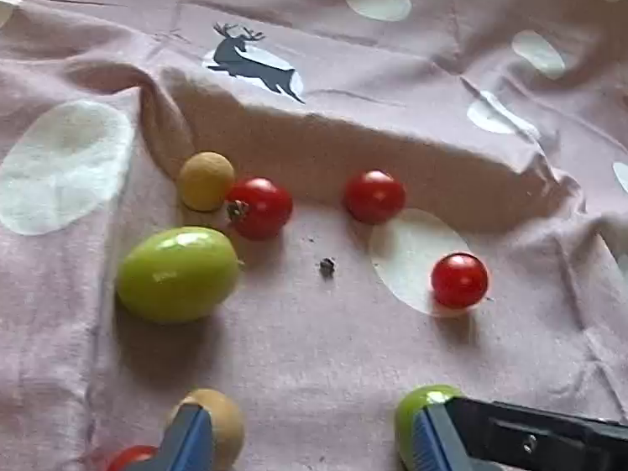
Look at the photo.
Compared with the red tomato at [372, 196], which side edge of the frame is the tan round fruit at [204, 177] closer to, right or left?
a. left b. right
a
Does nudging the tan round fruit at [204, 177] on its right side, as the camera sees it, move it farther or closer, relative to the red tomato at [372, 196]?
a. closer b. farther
b
